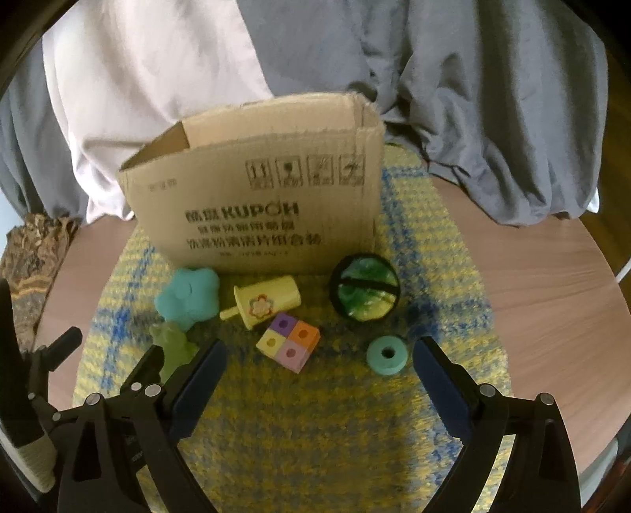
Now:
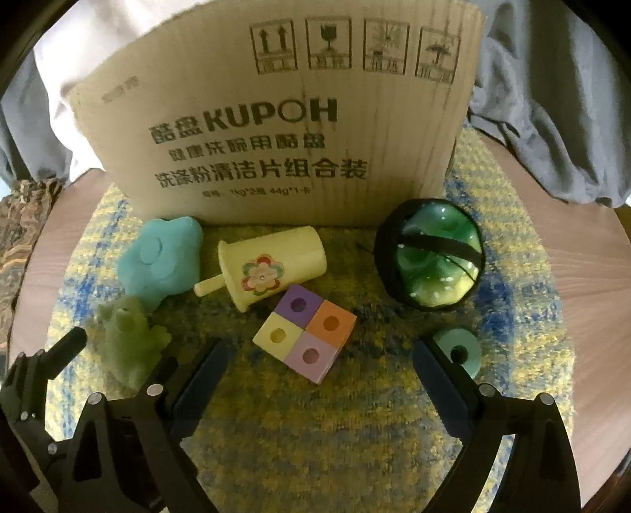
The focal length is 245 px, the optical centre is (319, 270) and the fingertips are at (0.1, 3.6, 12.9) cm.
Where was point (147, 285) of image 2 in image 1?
[182, 314]
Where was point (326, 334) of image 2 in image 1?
[300, 340]
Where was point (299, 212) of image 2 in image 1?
[282, 264]
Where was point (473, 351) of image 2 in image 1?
[399, 351]
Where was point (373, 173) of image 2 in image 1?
[325, 240]
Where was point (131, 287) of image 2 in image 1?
[169, 315]
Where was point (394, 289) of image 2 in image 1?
[341, 311]
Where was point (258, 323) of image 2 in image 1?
[259, 336]
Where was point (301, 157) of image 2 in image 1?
[281, 234]
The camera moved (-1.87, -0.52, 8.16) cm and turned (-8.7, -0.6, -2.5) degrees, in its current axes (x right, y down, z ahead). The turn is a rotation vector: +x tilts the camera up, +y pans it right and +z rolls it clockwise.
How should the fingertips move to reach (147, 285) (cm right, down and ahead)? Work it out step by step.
Match in image 1: (182, 314)
Lens distortion: too large to triangulate
Depth by eye ≈ 13.1 cm
Right of the camera ≈ -11.3 cm
Down from the camera ≈ 1.0 cm
Offset = (right, down, depth) − fingertips = (-11.3, 1.0, 13.1) − (0.1, 3.6, 12.9) = (-11.4, -2.6, 0.2) cm
Between the fingers? no
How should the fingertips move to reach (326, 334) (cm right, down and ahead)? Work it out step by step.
Match in image 1: (300, 340)
Lens distortion: small
With the camera's turn undone = (300, 340) rotated by (8.7, 0.6, 2.5) degrees = (301, 300)
Parallax in y = 300 − 334 = -34 px
Pixels from centre = 300 − 270 = 30 px
Depth = (focal length × move down − pixels from centre × move ahead) / parallax = (245 × (-0.52) − 30 × 8.16) / (-34) = (-127.4 − 244.8) / (-34) = -372.2 / (-34) = 10.9 cm
Right of the camera = (x − centre x) × depth / focal length = (326 − 319) × 10.9 / 245 = 0.3 cm
Down from the camera = (y − centre y) × depth / focal length = (334 − 270) × 10.9 / 245 = 2.8 cm
Offset = (right, down, depth) − fingertips = (0.3, 2.8, 10.9) − (0.1, 3.6, 12.9) = (0.2, -0.8, -2.0) cm
Between the fingers? maybe
